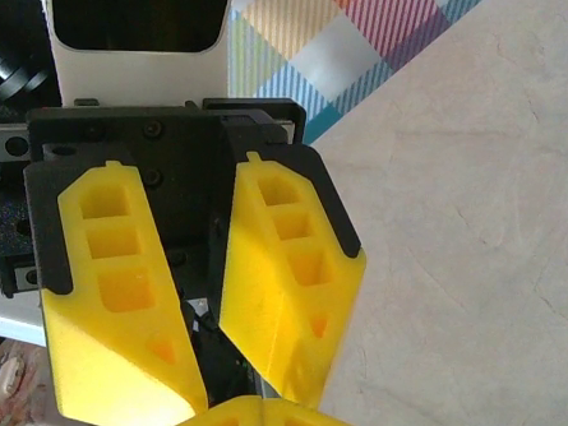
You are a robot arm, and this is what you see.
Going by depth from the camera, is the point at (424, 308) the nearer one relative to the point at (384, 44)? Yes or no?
yes
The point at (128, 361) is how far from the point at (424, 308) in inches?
about 14.1 inches
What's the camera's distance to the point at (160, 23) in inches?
about 5.1 inches
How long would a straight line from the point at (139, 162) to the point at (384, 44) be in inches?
about 22.5 inches
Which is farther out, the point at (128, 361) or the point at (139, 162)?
the point at (139, 162)
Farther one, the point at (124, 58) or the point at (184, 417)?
the point at (124, 58)
